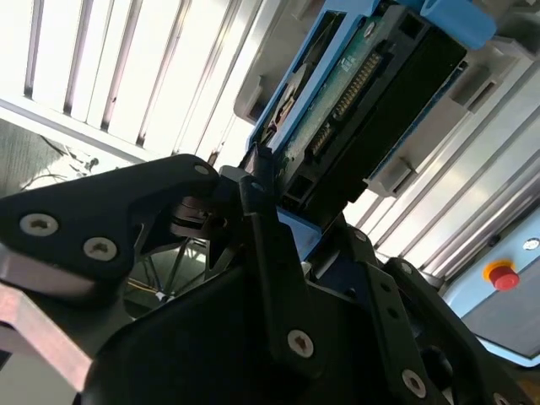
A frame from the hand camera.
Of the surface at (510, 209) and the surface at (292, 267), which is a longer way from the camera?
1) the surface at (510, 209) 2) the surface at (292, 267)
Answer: 1) the surface at (510, 209)
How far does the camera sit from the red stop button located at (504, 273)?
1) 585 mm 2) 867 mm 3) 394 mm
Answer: 3) 394 mm
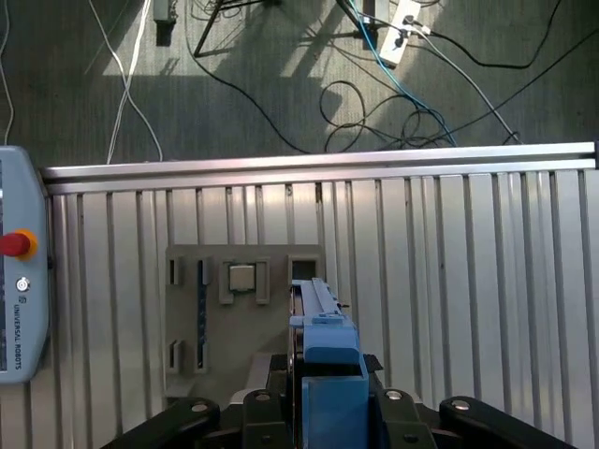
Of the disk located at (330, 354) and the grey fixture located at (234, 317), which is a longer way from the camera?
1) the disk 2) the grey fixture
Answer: 2) the grey fixture
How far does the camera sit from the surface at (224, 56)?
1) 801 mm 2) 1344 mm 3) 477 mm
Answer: 2) 1344 mm
